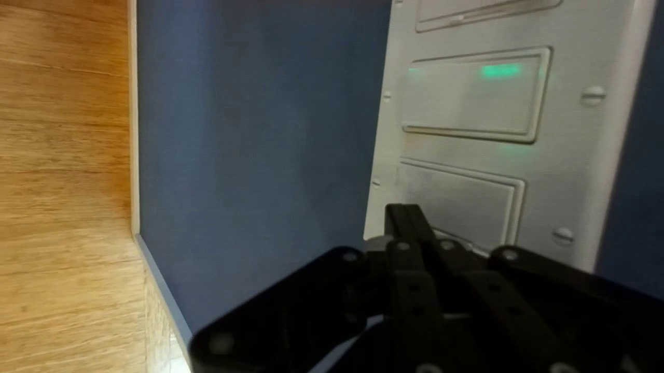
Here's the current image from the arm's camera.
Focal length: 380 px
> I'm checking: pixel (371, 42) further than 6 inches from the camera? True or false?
True.
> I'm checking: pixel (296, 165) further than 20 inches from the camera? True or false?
False.
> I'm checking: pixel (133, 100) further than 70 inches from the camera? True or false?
False.
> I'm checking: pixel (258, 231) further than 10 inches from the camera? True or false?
True.
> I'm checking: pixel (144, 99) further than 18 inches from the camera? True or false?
True.
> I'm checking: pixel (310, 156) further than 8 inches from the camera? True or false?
True.
